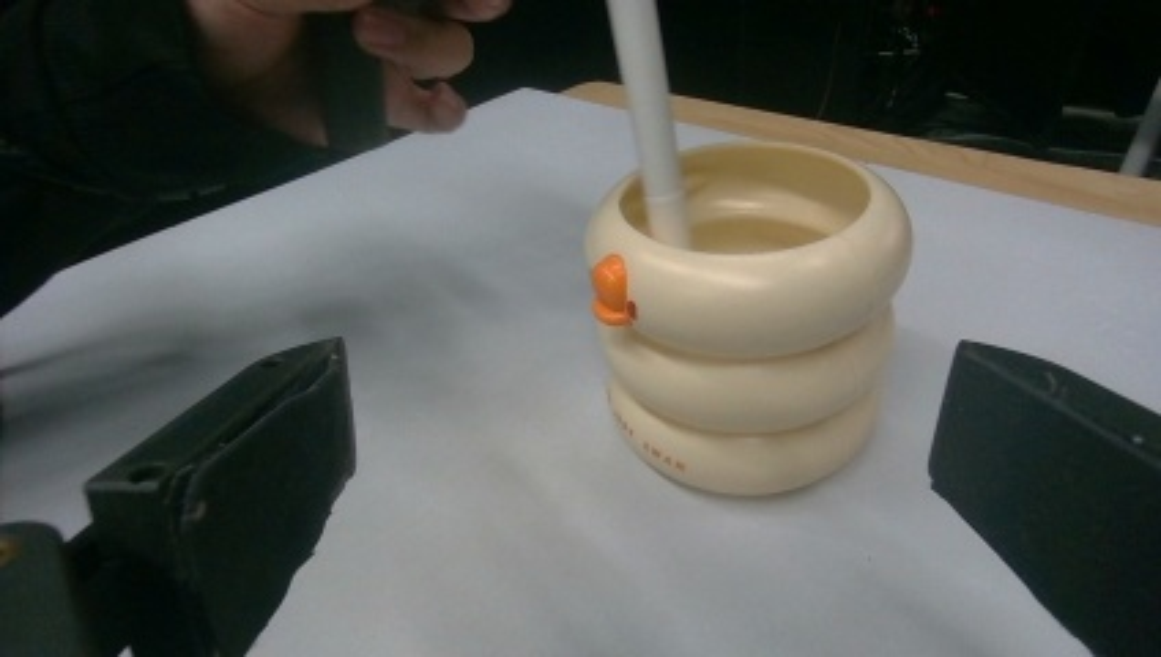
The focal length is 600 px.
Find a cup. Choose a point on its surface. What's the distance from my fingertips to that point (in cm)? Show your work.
Where the fingertips would meet: at (626, 362), depth ≈ 11.2 cm
Cup: at (748, 321), depth ≈ 16.4 cm
Ahead = object depth − fingertip depth = 16.4 − 11.2 = 5.2 cm
Right of the fingertips ≈ 3.8 cm
Down from the fingertips ≈ -0.8 cm
Total distance = √(ahead² + right² + down²) = √(5.2² + 3.8² + (-0.8)²) = 6.5 cm
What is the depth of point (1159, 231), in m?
0.30
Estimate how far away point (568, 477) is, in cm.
23.7
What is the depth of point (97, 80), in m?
0.19
